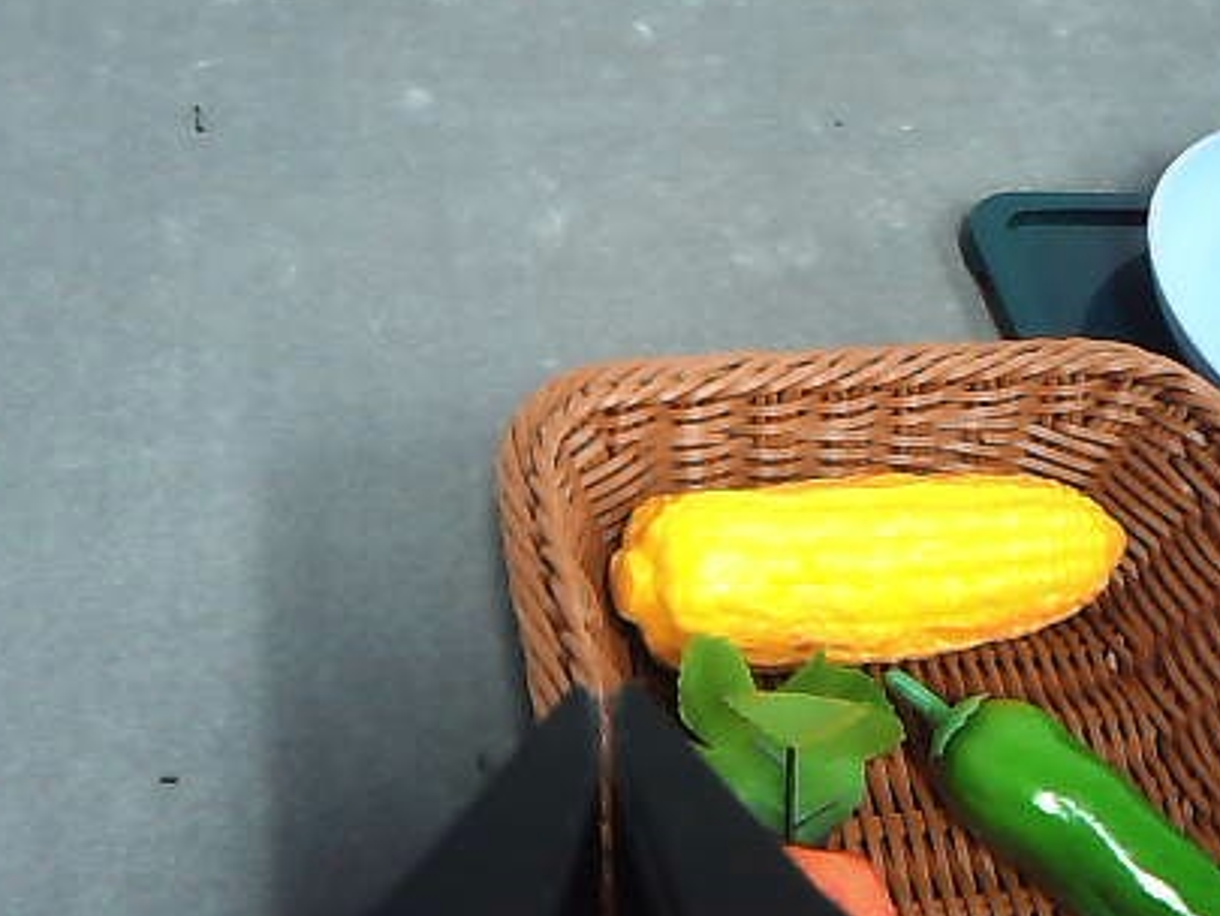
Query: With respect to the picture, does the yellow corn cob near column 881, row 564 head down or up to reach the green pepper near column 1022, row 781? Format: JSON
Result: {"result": "down"}
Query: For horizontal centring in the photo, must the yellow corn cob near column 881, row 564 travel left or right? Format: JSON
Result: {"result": "left"}
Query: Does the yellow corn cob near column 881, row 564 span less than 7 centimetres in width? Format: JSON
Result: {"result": true}
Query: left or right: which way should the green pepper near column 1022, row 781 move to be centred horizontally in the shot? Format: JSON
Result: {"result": "left"}
